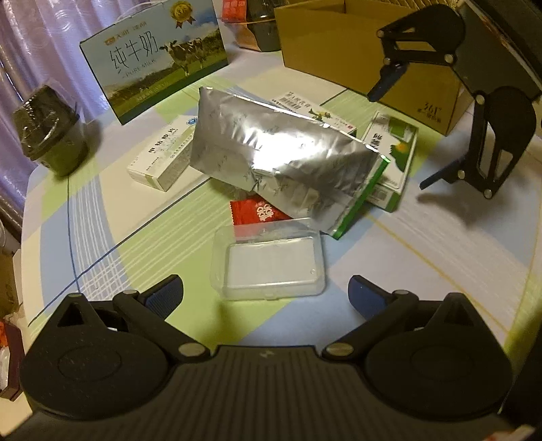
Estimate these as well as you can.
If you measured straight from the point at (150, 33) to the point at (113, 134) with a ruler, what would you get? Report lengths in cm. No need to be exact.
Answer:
Roughly 21 cm.
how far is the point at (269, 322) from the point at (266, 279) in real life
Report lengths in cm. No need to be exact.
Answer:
Estimated: 4 cm.
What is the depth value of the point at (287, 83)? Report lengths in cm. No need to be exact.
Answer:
The depth is 40 cm.
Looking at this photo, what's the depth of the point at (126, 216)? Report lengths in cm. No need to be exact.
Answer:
It's roughly 28 cm from the lens.
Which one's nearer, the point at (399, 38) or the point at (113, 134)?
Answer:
It's the point at (399, 38).
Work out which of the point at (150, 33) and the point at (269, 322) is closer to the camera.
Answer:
It looks like the point at (269, 322) is nearer.
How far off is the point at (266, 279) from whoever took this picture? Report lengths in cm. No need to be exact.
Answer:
It's roughly 20 cm from the lens.
